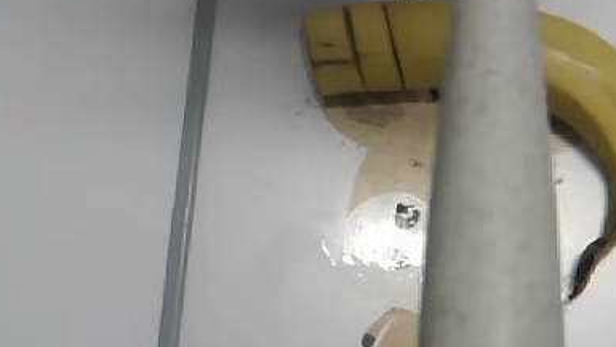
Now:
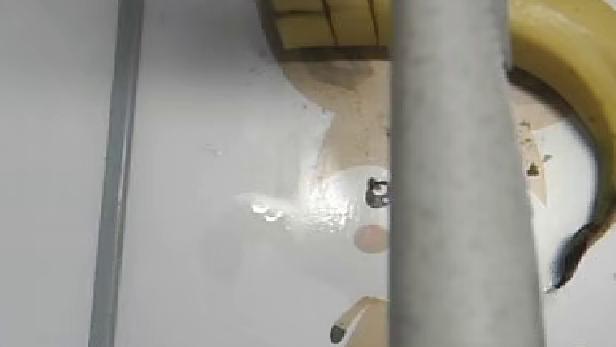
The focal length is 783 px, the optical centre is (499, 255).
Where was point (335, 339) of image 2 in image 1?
[366, 346]
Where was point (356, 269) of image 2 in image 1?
[385, 283]
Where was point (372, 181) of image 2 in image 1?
[399, 205]
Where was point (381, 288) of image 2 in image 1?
[409, 300]
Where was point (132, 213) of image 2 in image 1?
[196, 236]
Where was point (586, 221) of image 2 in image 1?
[596, 237]
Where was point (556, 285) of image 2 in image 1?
[569, 297]
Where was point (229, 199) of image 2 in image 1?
[277, 222]
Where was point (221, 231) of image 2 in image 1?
[270, 250]
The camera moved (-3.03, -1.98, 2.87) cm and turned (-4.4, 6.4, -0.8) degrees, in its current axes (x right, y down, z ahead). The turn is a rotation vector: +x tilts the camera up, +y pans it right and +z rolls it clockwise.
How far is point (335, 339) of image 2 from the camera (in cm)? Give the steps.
Same point in image 1: (366, 346)
Lens distortion: small
Corrected for the turn = (366, 346) rotated by (4.4, -6.4, 0.8) degrees = (274, 284)
Shift in x = 274 - 335 = -61 px
Pixels from centre = 274 - 499 = -225 px
Depth = (focal length × move right - pixels from centre × move ahead) / shift = (783 × (-3.03) - (-225) × 2.87) / (-61) = (-2372.49 - (-645.75)) / (-61) = -1726.74 / (-61) = 28.3 cm
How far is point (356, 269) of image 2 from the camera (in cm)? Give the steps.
Same point in image 1: (385, 283)
Lens distortion: small
Corrected for the turn = (385, 283) rotated by (4.4, -6.4, 0.8) degrees = (294, 220)
Shift in x = 294 - 356 = -62 px
Pixels from centre = 294 - 499 = -205 px
Depth = (focal length × move right - pixels from centre × move ahead) / shift = (783 × (-3.03) - (-205) × 2.87) / (-62) = (-2372.49 - (-588.35)) / (-62) = -1784.14 / (-62) = 28.8 cm
